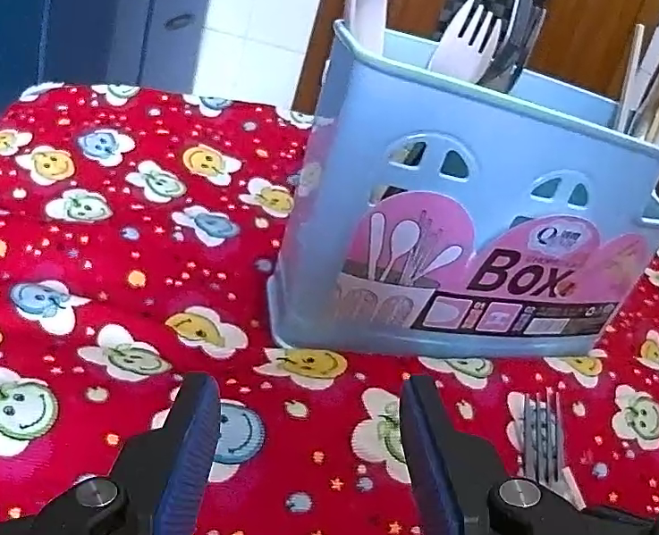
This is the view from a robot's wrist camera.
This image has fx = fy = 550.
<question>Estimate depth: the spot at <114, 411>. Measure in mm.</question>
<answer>roughly 182 mm</answer>
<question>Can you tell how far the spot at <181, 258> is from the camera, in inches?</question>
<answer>roughly 11.2 in</answer>
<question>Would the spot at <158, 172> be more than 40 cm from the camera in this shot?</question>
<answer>no</answer>
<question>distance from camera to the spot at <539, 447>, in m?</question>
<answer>roughly 0.228 m</answer>
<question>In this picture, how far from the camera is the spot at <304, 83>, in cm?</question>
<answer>roughly 142.9 cm</answer>
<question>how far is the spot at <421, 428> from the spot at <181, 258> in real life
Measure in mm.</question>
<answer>roughly 210 mm</answer>
